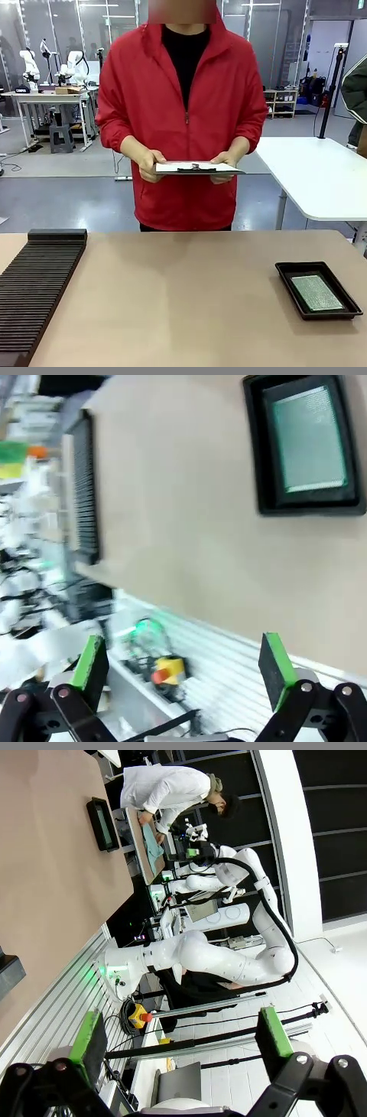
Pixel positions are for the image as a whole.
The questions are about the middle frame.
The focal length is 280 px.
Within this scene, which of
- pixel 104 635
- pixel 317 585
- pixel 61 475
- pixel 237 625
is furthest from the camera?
pixel 61 475

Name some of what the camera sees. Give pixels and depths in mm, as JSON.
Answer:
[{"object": "shallow black tray", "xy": [305, 444], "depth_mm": 280}]

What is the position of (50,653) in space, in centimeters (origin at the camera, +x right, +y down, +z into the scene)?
(-43.6, 31.2, 79.6)

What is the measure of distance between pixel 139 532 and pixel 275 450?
38.3 centimetres

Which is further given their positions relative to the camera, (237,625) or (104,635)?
(104,635)

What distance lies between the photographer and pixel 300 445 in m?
0.285

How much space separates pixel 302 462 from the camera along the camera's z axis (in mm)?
289

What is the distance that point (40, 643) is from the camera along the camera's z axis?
31.51 inches

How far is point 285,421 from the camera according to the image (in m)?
0.293

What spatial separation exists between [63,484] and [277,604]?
1655mm

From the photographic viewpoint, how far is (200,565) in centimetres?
47.6

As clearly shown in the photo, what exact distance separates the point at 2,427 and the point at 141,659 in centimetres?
519.9

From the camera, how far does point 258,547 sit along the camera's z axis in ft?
1.232

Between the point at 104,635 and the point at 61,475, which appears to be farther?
the point at 61,475

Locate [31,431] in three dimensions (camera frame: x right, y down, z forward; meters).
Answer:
(-2.916, -2.482, 4.364)

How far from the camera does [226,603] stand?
0.438m

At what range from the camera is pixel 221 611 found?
0.449 meters

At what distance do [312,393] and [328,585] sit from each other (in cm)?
22.8
